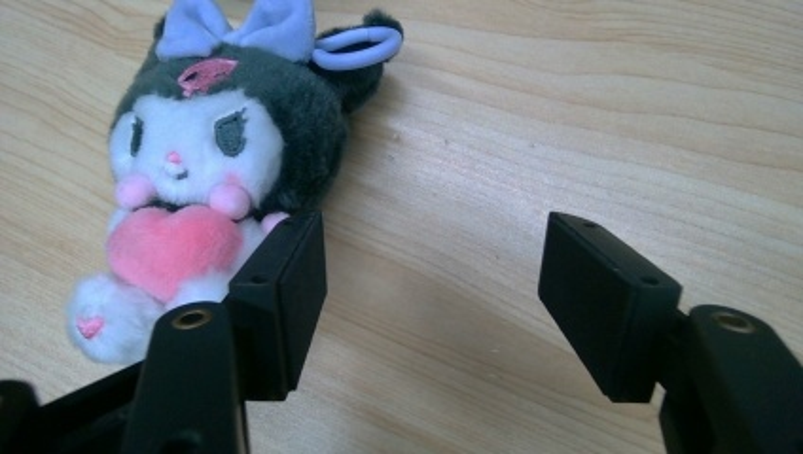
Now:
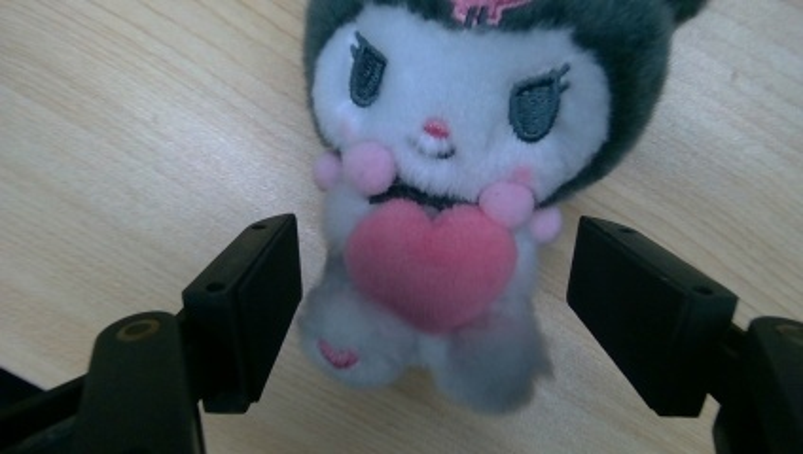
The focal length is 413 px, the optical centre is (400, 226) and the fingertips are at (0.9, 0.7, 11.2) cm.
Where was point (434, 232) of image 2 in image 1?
[165, 218]
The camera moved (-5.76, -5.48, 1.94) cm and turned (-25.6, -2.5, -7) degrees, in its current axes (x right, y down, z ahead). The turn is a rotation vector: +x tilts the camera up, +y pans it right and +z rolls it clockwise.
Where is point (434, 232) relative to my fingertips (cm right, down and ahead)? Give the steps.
In image 1: (165, 218)
Lens distortion: small
Corrected for the turn = (165, 218) rotated by (25.6, 2.5, 7) degrees = (174, -11)
Disparity in x = 174 - 434 = -260 px
Pixels from centre = 174 - 400 = -226 px
Depth = (focal length · move right - pixels from centre · move ahead) / disparity = (413 · (-5.76) - (-226) · 1.94) / (-260) = (-2378.88 - (-438.44)) / (-260) = -1940.44 / (-260) = 7.5 cm
Right of the camera = (x - centre x) · depth / focal length = (434 - 400) · 7.5 / 413 = 0.6 cm
Down from the camera = (y - centre y) · depth / focal length = (232 - 226) · 7.5 / 413 = 0.1 cm
From the fingertips = (right, down, depth) - fingertips = (0.6, 0.1, 7.5) - (0.9, 0.7, 11.2) = (-0.3, -0.6, -3.7) cm
Would the fingertips close on that exact spot? maybe
